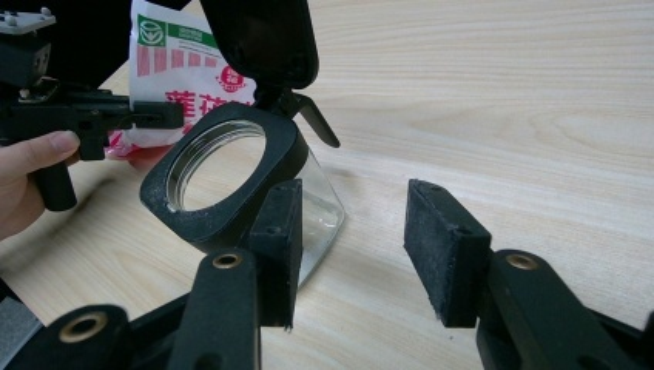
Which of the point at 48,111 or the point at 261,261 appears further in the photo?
the point at 48,111

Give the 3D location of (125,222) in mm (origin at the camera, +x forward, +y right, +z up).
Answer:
(296, -178, -34)

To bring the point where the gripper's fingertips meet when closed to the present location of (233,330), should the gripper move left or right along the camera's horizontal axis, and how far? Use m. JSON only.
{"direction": "left", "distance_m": 0.023}

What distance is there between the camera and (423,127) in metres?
0.24

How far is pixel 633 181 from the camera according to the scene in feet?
0.56

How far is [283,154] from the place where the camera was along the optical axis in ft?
0.49

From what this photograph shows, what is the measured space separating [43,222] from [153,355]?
1.256ft

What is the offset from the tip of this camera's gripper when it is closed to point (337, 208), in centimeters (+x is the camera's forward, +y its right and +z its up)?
(10.0, -0.2, -0.9)

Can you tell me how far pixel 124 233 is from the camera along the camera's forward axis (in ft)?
0.95

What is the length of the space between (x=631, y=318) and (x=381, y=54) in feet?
0.83

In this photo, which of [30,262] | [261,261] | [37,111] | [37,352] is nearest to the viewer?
[37,352]

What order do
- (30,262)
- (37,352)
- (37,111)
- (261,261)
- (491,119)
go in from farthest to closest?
(30,262), (37,111), (491,119), (261,261), (37,352)

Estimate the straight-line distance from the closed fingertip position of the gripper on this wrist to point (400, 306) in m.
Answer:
0.09

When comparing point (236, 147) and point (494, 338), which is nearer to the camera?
point (494, 338)

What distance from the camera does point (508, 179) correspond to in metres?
0.19

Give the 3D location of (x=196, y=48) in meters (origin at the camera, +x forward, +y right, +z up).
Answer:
(0.288, -0.112, 0.118)

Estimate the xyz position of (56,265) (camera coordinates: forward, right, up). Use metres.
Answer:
(0.296, -0.240, -0.072)

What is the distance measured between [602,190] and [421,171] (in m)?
0.09

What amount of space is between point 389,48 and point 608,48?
0.16 m

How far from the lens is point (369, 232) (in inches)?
8.07

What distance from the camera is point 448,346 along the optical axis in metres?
0.16

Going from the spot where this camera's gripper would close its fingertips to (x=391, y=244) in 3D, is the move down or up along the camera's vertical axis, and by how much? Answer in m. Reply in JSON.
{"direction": "down", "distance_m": 0.028}

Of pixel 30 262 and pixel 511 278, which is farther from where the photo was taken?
pixel 30 262

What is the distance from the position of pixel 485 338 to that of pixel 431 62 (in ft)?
0.83

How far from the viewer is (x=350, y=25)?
357mm

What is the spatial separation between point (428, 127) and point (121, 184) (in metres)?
0.30

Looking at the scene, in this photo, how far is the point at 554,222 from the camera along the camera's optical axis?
0.561 ft
